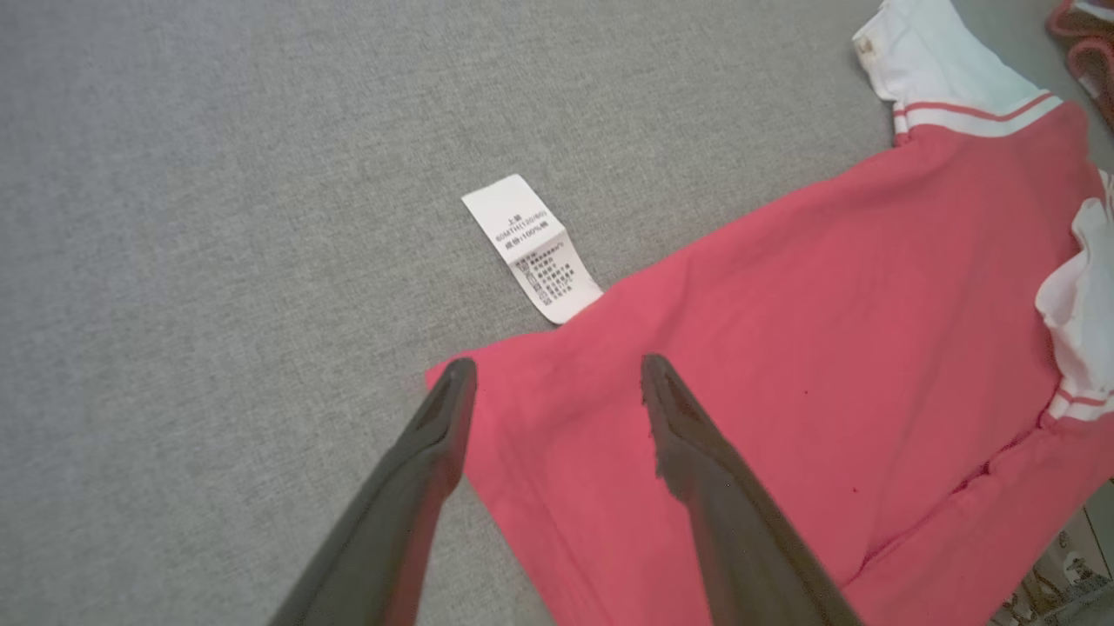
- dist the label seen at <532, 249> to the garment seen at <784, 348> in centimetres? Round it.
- approximately 11 centimeters
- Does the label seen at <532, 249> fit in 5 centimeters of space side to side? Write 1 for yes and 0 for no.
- 1
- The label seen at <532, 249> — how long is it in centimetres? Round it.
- approximately 6 centimeters
